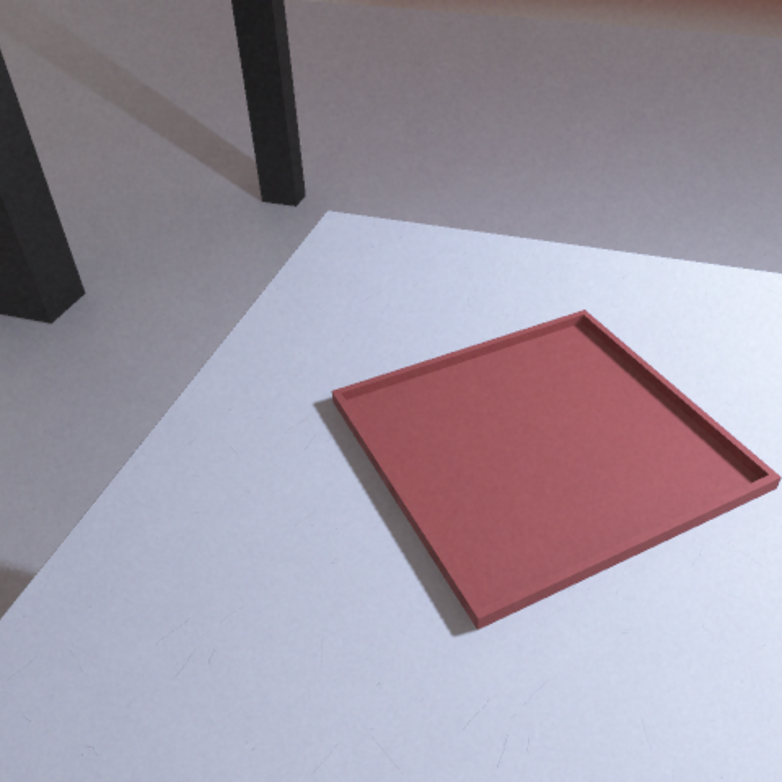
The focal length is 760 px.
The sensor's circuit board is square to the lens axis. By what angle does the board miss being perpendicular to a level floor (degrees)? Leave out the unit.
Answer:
41
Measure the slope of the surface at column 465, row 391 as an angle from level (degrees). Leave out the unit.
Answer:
0
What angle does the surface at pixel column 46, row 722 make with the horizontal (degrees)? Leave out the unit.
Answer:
0
